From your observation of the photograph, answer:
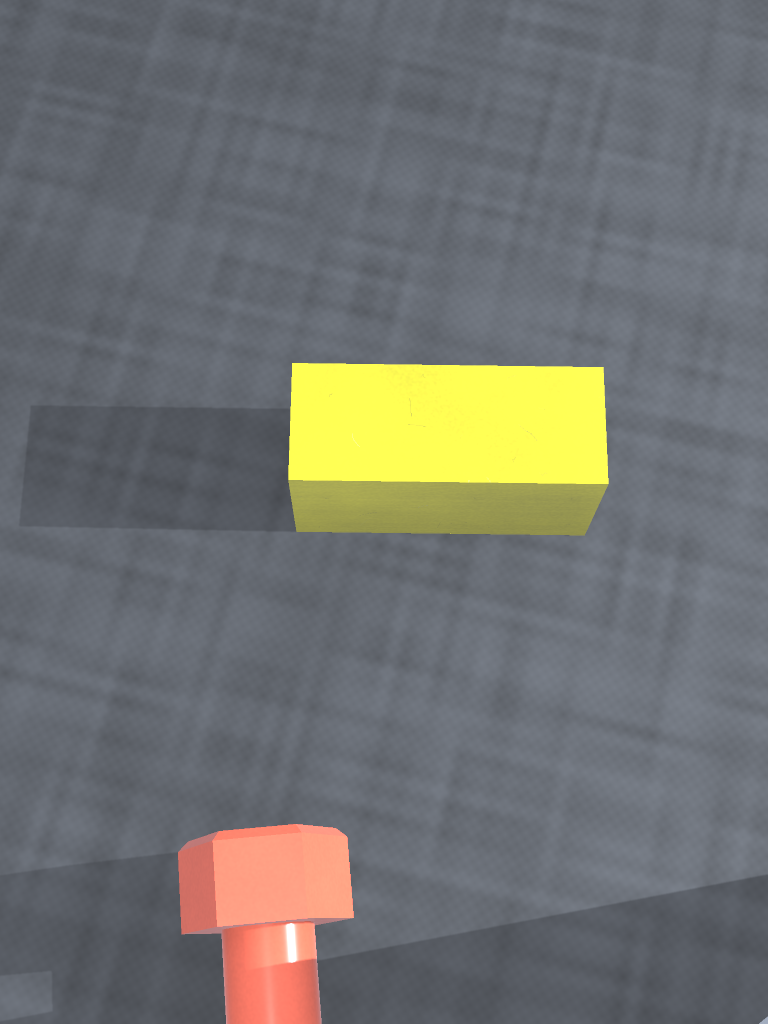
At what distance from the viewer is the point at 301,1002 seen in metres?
0.28

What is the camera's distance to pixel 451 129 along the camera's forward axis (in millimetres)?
378

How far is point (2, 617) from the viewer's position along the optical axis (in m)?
0.33

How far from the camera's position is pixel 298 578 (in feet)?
1.11

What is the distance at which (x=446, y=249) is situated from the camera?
1.203ft

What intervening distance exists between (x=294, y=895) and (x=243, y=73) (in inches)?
8.63

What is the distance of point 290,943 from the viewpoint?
0.945ft

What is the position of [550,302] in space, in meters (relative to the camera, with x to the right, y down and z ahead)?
(0.042, -0.053, 0.362)

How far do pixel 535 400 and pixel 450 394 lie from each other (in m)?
0.02

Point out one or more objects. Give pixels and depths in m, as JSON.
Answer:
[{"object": "block", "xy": [447, 448], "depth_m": 0.310}]

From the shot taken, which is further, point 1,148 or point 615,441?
point 1,148

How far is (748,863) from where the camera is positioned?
0.32m

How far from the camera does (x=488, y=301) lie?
362 mm

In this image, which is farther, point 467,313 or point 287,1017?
point 467,313

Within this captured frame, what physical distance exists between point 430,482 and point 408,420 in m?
0.01

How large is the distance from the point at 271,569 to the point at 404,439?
5.1cm

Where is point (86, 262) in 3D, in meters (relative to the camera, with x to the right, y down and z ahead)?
(-0.076, -0.064, 0.364)

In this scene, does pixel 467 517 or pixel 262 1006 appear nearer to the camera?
pixel 262 1006
